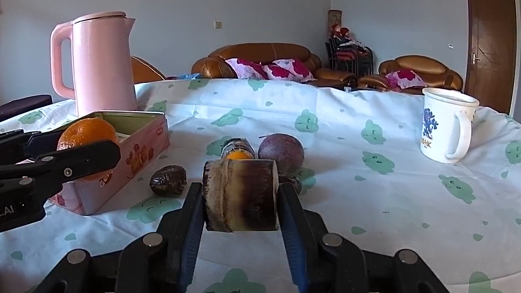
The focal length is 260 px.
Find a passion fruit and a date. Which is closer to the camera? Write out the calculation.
Passion fruit: pixel (281, 151), depth ≈ 27.2 cm
Date: pixel (168, 180), depth ≈ 24.2 cm
Depths: 24.2 < 27.2
Closer to the camera: date
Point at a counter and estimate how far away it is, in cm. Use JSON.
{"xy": [384, 212], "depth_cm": 20.8}
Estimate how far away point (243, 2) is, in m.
3.17
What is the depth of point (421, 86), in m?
2.73
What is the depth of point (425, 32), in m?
3.10
